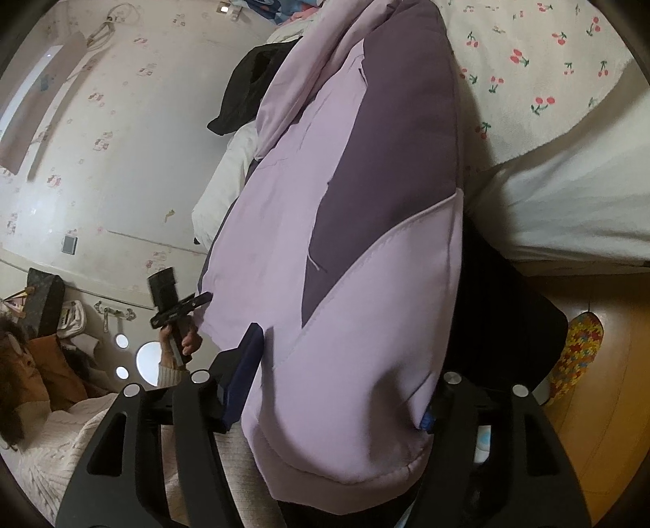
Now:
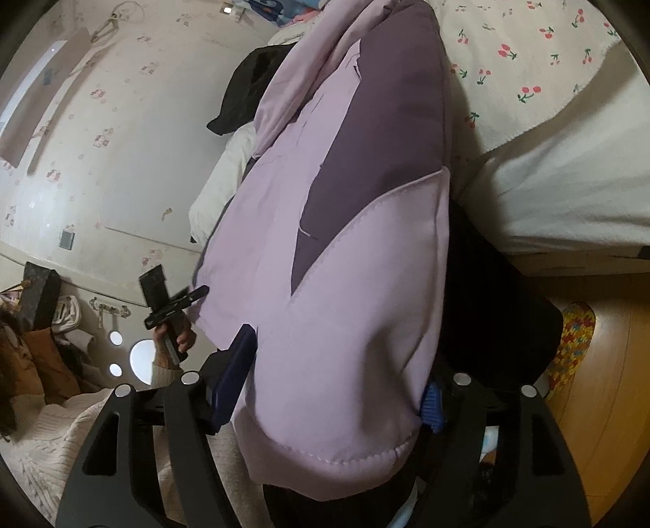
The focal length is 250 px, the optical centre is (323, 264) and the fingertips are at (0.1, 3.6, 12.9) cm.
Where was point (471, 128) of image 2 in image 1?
[482, 138]
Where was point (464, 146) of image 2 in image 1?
[475, 156]
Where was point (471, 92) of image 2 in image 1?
[482, 100]
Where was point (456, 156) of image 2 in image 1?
[466, 168]
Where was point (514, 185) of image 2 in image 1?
[525, 196]
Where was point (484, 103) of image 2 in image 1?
[495, 113]
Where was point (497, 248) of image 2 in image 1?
[503, 255]
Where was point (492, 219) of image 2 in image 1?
[501, 228]
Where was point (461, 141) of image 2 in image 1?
[471, 151]
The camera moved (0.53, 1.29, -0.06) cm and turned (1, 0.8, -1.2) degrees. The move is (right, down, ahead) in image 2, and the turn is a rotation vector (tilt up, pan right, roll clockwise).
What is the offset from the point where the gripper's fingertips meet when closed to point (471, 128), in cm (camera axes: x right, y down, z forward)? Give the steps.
Same point in image 1: (482, 138)
Lens distortion: too large to triangulate
Depth ~ 12.6 cm
Right of the camera ~ 9.8 cm
Down from the camera ~ -9.1 cm
From the fingertips = (right, down, depth) - fingertips = (9.8, -9.1, 12.6) - (0.1, 3.6, 12.9) = (9.7, -12.7, -0.3) cm
If I closed now, would that point be between the fingertips? no
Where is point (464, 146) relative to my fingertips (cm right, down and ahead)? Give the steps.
Same point in image 1: (475, 156)
Lens distortion: too large to triangulate
Depth ~ 13.6 cm
Right of the camera ~ 9.6 cm
Down from the camera ~ -8.0 cm
From the fingertips = (right, down, depth) - fingertips = (9.6, -8.0, 13.6) - (0.1, 3.6, 12.9) = (9.5, -11.6, 0.7) cm
If I closed now, would that point be between the fingertips? no
